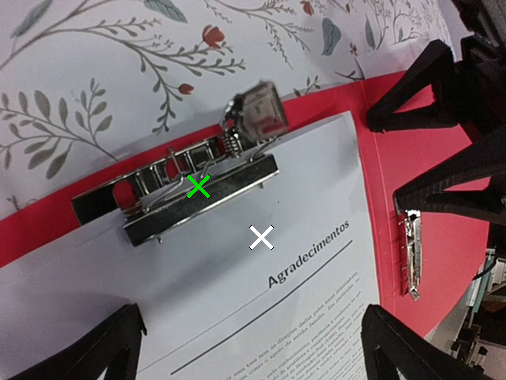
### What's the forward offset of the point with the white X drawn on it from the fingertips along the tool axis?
3.9 cm

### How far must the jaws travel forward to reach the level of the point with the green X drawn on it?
3.0 cm

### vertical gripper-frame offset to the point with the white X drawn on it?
Up: 1.2 cm

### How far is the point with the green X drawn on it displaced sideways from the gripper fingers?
Left: 2.1 cm

